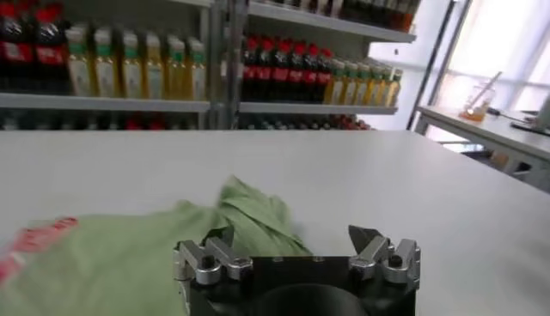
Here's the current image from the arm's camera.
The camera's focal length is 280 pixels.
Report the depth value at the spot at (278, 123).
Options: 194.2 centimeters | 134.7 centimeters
134.7 centimeters
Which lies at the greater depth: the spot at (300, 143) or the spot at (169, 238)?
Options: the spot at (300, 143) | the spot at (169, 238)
the spot at (300, 143)
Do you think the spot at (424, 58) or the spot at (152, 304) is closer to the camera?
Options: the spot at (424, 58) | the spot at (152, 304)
the spot at (152, 304)
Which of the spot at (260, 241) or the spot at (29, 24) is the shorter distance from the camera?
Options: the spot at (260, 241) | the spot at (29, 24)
the spot at (260, 241)
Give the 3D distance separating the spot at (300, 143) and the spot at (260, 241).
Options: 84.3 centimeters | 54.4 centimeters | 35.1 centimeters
35.1 centimeters
